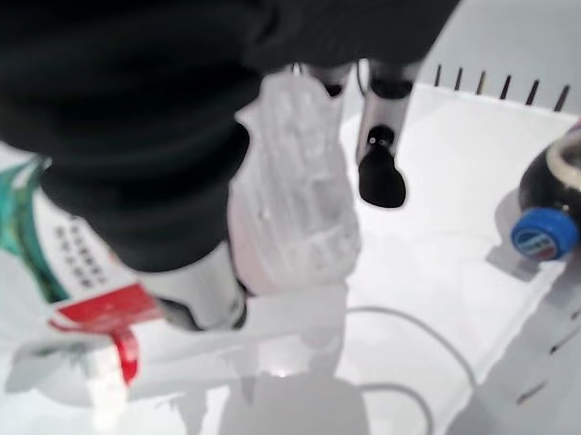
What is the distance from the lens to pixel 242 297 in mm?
99

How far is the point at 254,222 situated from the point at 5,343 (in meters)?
0.121

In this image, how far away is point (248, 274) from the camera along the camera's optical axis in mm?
106

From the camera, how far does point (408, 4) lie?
6.9 centimetres

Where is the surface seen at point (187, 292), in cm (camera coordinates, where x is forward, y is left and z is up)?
(7.5, 2.6, -1.9)

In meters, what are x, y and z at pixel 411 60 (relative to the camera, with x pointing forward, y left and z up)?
(0.087, -0.033, 0.042)

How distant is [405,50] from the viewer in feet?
0.271

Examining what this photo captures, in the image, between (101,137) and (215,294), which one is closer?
(101,137)

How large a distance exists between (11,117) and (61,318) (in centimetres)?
10.5

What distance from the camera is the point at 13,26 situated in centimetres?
3.6

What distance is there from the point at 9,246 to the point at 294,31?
11.7 cm

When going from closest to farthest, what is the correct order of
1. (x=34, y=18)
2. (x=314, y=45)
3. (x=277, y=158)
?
(x=34, y=18) < (x=314, y=45) < (x=277, y=158)

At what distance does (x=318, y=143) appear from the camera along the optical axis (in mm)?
104

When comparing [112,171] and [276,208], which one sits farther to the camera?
[276,208]

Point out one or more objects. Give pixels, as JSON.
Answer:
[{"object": "blue cap", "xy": [544, 235]}]

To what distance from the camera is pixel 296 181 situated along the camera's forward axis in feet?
0.336

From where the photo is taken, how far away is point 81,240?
102mm

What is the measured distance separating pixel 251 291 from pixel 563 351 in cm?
18.4
